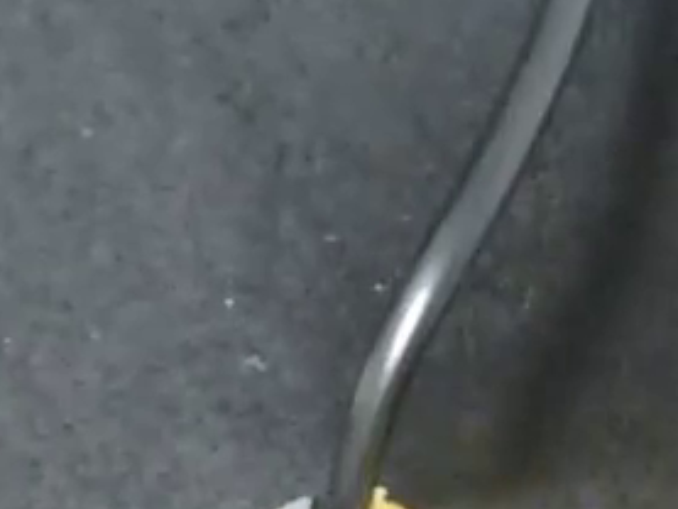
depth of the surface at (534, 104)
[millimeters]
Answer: 104
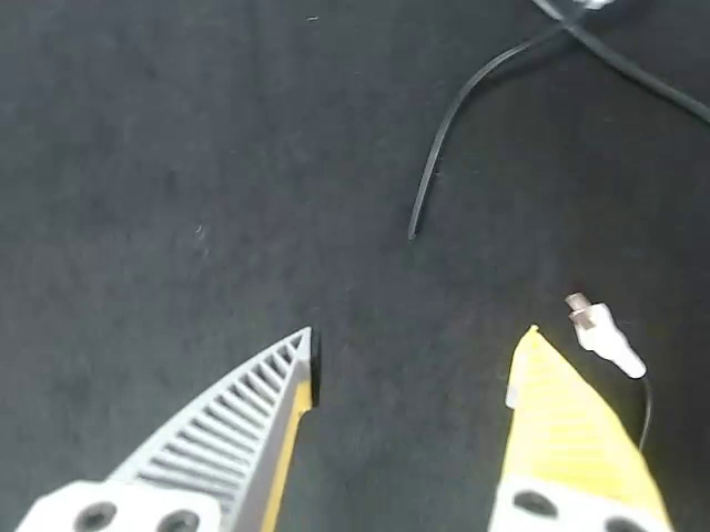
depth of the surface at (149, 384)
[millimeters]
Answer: 267
